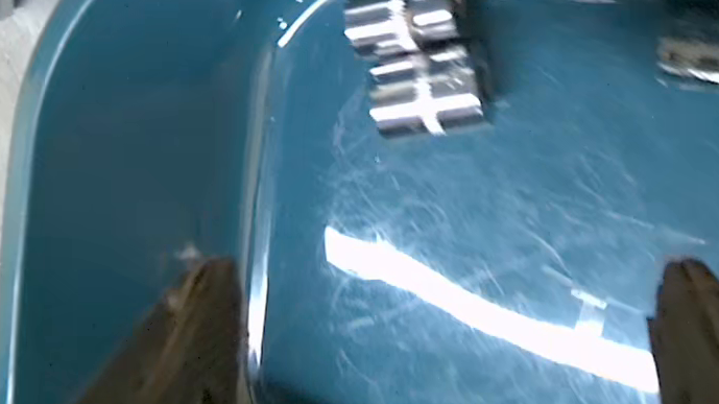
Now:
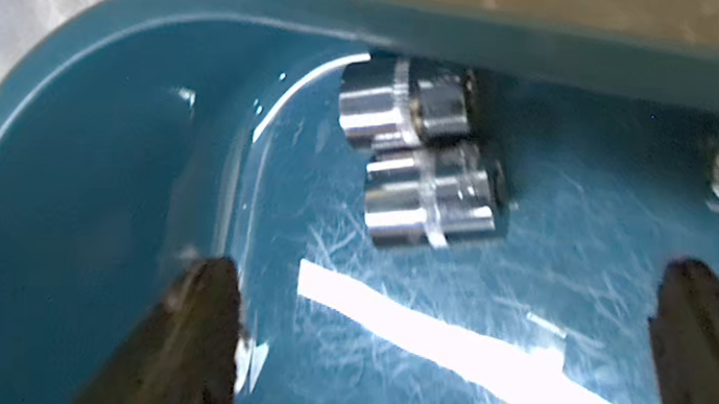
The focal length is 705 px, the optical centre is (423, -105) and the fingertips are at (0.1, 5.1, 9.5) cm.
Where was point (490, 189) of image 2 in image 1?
[478, 83]
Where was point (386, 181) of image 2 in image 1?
[388, 81]
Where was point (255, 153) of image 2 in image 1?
[279, 72]
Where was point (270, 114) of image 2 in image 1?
[289, 35]
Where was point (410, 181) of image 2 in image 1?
[408, 80]
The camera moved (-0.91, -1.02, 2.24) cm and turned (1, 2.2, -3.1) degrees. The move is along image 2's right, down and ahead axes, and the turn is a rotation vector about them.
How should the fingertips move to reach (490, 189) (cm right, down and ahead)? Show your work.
Same point in image 1: (478, 83)
Lens distortion: small
With the camera's turn undone = (478, 83) rotated by (-1, -2.2, 3.1) degrees = (440, 98)
Shift in y = 98 - 189 = -91 px
Pixels from centre = 98 - (-105) = 203 px
Depth = (focal length * move down - pixels from centre * move ahead) / shift = (705 * (-1.02) - 203 * 2.24) / (-91) = (-719.1 - 454.72) / (-91) = -1173.82 / (-91) = 12.9 cm
Right of the camera: about 1.2 cm
Down from the camera: about 5.0 cm
From the fingertips = (right, down, depth) - fingertips = (1.2, 5.0, 12.9) - (0.1, 5.1, 9.5) = (1.1, -0.1, 3.4) cm
If I closed now, would that point be between the fingertips? no
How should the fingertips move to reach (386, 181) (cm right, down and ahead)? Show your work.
Same point in image 1: (388, 81)
Lens distortion: small
With the camera's turn undone = (388, 81) rotated by (-1, -2.2, 3.1) degrees = (350, 92)
Shift in y = 92 - 181 = -89 px
Pixels from centre = 92 - (-105) = 197 px
Depth = (focal length * move down - pixels from centre * move ahead) / shift = (705 * (-1.02) - 197 * 2.24) / (-89) = (-719.1 - 441.28) / (-89) = -1160.38 / (-89) = 13.0 cm
Right of the camera: about -0.7 cm
Down from the camera: about 4.9 cm
From the fingertips = (right, down, depth) - fingertips = (-0.7, 4.9, 13.0) - (0.1, 5.1, 9.5) = (-0.8, -0.2, 3.5) cm
If I closed now, would that point be between the fingertips? no
